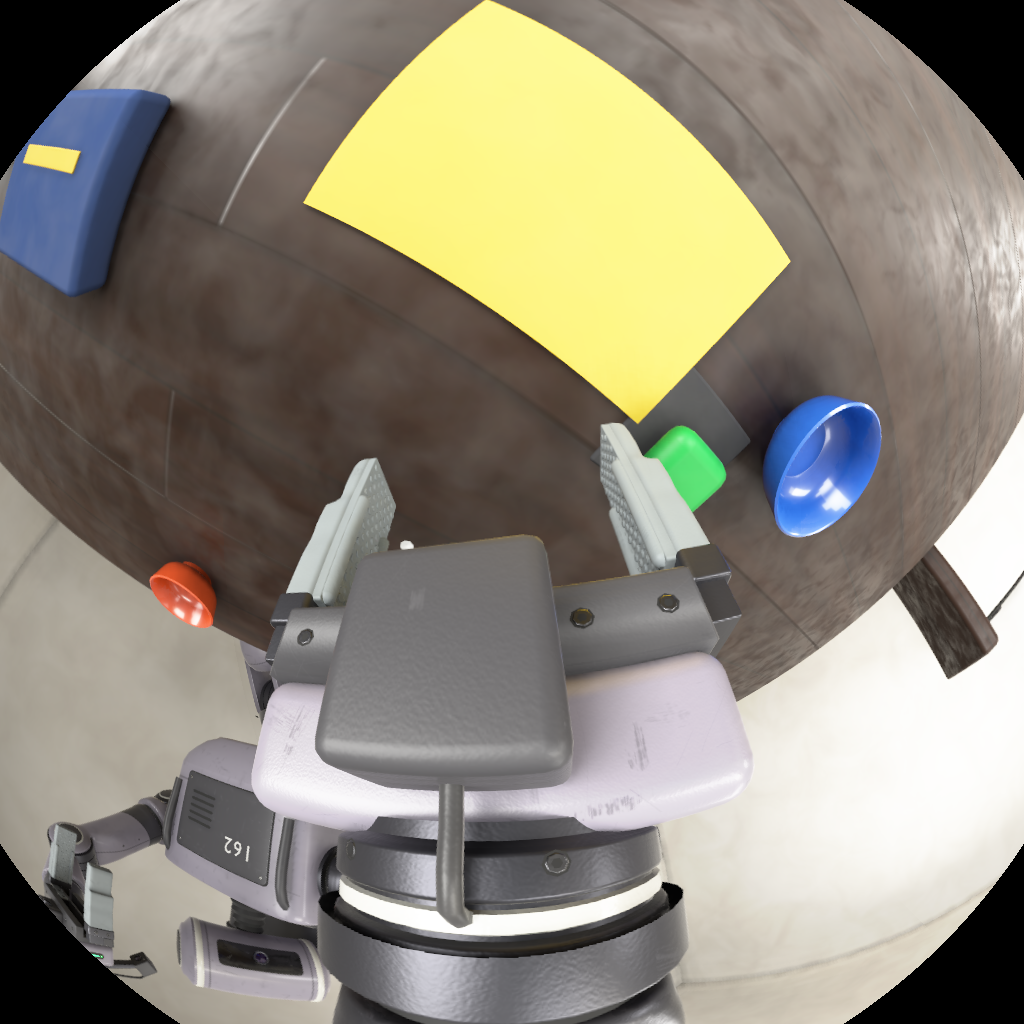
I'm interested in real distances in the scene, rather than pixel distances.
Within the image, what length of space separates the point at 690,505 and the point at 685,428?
0.040m

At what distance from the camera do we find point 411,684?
3.9 centimetres

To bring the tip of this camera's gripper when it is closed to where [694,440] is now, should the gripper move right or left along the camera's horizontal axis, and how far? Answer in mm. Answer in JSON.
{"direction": "right", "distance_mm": 91}

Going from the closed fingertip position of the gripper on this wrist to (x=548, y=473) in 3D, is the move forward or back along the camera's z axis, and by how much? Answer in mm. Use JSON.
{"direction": "forward", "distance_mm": 28}

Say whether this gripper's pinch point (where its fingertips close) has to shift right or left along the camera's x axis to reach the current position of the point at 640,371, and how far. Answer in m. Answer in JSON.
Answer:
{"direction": "right", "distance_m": 0.067}

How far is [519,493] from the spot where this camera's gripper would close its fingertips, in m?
0.038

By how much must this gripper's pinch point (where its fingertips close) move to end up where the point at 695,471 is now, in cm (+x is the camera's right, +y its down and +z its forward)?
(9.5, 0.1, 0.0)

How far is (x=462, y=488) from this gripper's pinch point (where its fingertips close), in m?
0.035

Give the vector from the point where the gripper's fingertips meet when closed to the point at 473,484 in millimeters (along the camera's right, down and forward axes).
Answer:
(-10, 6, 29)

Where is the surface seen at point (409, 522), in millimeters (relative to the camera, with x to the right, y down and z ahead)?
(-57, 6, 199)

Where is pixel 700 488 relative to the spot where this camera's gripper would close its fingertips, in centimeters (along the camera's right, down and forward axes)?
(10.1, 0.8, 0.7)

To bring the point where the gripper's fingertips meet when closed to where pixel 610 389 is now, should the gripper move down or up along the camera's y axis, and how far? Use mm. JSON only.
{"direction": "up", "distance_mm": 36}

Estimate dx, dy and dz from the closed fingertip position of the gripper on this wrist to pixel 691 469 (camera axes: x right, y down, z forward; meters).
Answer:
(0.092, 0.000, -0.001)

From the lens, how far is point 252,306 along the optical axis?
117 millimetres

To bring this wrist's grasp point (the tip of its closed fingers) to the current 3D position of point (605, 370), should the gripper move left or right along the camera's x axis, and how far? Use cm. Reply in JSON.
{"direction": "right", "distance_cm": 5.0}

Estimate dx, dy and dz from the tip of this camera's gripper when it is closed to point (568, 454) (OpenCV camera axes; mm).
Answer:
(37, -9, 22)

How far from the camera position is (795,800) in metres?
1.470

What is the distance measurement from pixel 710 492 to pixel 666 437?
0.039m

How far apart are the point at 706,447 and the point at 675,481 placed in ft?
0.075

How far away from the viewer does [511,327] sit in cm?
13.8
